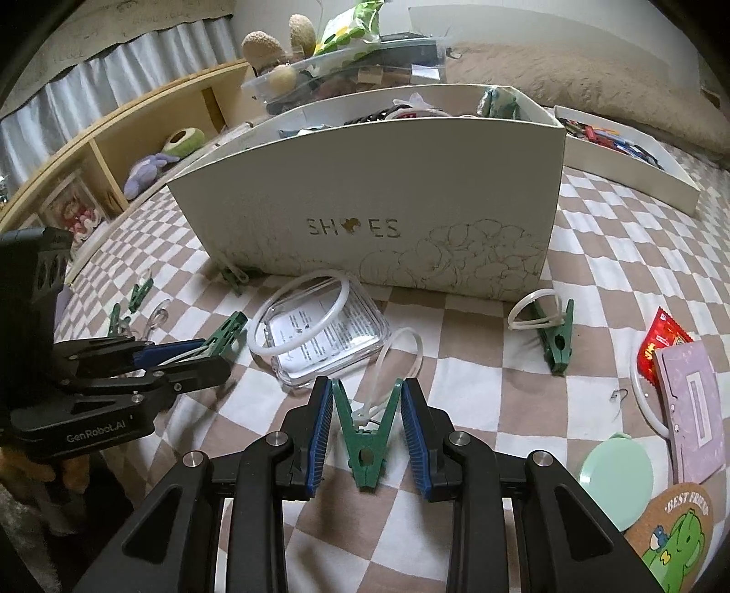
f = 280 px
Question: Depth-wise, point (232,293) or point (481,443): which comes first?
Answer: point (481,443)

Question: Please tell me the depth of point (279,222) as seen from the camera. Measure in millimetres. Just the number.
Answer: 186

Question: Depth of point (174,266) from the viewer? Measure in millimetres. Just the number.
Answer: 295

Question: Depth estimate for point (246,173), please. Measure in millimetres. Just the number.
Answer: 159

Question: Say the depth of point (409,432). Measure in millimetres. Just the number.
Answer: 97

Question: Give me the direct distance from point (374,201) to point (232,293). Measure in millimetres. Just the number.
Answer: 159

